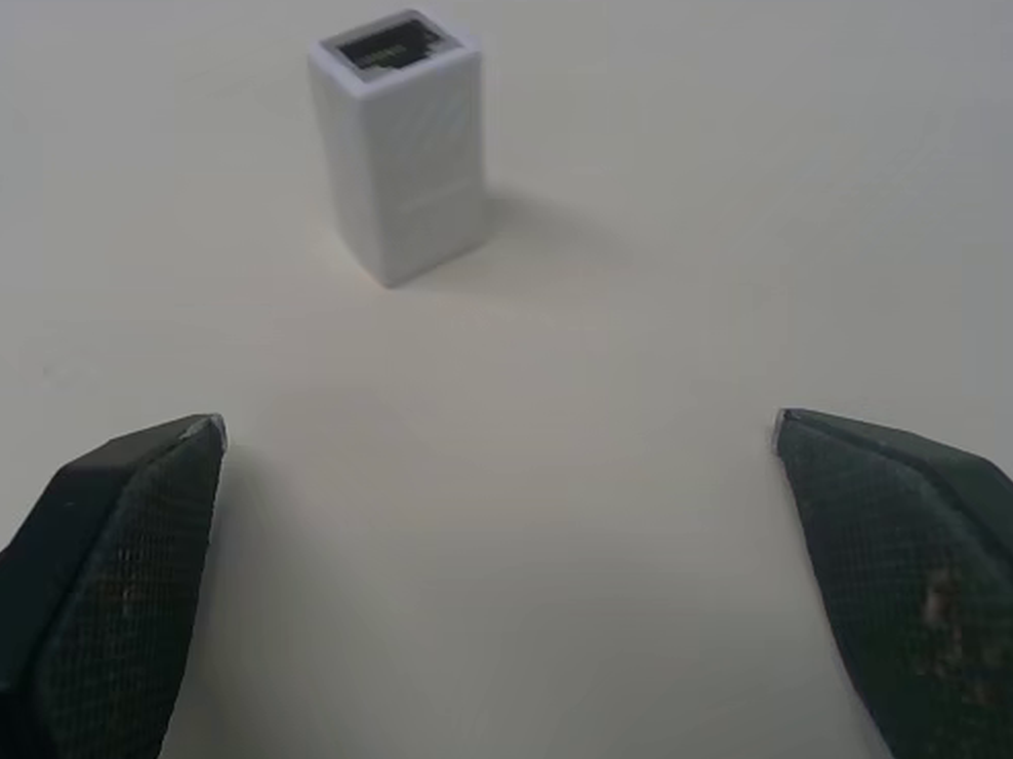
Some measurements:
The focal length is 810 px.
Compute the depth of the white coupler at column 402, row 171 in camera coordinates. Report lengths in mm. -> 113
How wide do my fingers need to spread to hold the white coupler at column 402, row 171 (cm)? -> 2.4
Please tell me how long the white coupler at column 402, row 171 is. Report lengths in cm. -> 3.7
